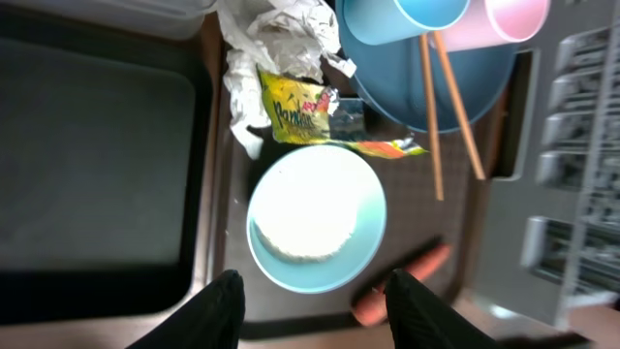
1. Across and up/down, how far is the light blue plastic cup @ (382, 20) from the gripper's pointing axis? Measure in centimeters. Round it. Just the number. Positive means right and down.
(5, -7)
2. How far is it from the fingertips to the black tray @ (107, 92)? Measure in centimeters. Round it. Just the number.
22
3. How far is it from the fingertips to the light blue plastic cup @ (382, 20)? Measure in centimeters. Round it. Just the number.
21
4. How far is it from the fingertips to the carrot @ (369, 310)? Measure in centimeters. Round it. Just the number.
25
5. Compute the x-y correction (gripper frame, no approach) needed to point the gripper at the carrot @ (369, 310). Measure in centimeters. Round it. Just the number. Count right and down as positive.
(6, 19)
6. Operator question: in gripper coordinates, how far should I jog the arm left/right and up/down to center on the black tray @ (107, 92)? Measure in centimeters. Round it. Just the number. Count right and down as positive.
(-15, -3)
